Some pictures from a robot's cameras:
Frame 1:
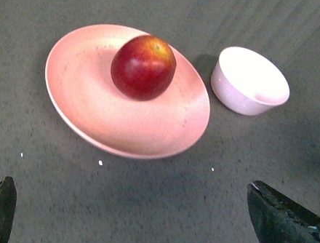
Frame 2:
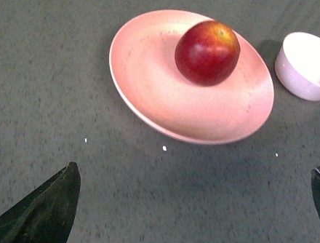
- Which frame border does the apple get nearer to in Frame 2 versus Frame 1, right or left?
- right
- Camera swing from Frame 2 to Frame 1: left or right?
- right
